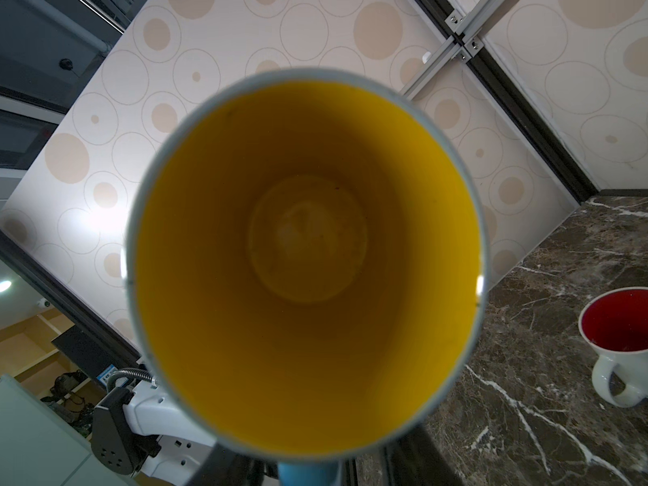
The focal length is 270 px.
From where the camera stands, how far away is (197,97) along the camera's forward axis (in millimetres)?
601

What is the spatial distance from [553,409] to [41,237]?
41.36 inches

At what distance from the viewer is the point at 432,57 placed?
55.9 centimetres

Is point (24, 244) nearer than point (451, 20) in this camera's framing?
No

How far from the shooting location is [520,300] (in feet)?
1.714

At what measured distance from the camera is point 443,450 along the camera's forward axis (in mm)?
433

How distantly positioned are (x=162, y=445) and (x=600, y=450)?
506 mm

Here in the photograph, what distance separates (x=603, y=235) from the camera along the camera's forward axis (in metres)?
0.484

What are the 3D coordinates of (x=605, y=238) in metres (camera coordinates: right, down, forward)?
(0.494, -0.008, 0.477)

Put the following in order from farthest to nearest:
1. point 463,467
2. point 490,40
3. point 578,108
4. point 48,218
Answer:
1. point 48,218
2. point 490,40
3. point 578,108
4. point 463,467

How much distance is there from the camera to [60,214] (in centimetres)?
64.1

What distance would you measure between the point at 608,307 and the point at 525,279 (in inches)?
8.97

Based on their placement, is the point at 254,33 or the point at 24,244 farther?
the point at 24,244

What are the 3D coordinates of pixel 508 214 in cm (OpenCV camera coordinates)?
(43.3, -6.3, 63.9)

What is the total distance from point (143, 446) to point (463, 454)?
434 millimetres

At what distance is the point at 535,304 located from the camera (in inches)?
19.36

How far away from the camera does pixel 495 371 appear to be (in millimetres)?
459
